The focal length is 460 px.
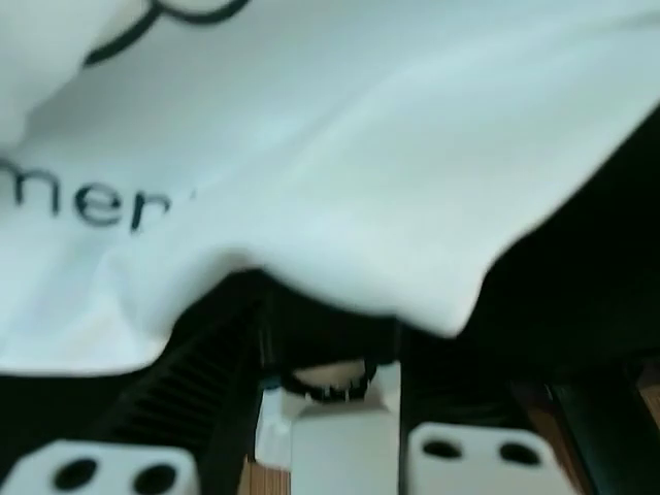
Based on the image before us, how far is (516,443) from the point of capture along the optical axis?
3.83 inches

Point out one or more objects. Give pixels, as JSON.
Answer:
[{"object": "white shirt", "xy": [361, 155]}]
